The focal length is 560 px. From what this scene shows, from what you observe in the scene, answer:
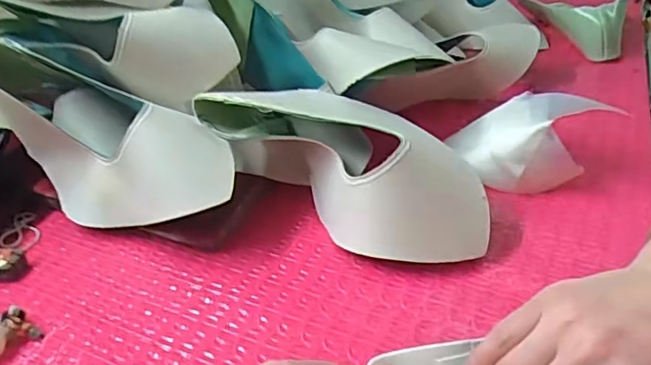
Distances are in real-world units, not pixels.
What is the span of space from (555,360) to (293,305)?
19.4 cm

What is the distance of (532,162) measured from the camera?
1.522ft

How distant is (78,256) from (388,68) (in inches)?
11.69

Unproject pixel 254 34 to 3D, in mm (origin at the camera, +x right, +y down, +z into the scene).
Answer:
(-68, -142, 538)

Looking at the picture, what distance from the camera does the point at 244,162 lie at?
505mm

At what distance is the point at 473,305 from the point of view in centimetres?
37.4

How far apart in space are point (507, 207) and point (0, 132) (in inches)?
17.32

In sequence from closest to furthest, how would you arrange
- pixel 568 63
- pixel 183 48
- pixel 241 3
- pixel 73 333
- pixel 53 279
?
pixel 73 333 → pixel 53 279 → pixel 183 48 → pixel 241 3 → pixel 568 63

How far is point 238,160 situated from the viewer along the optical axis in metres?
0.508

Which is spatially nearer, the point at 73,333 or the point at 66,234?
the point at 73,333

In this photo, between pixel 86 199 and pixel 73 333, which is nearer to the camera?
pixel 73 333

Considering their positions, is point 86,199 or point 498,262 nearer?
point 498,262

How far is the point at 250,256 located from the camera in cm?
43.3

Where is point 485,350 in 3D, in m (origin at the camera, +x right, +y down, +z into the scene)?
(0.073, 0.077, 0.256)

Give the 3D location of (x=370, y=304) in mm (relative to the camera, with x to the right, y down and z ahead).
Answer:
(31, 83, 382)

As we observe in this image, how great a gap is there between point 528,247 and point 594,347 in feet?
0.685

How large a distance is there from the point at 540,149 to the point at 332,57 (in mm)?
193

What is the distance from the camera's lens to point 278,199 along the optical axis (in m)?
0.484

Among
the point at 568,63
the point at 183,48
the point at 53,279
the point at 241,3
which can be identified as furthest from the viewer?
the point at 568,63

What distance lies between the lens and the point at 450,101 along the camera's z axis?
2.092 feet

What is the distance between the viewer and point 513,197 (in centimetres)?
47.9

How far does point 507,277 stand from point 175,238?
254mm

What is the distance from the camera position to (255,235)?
0.446 metres
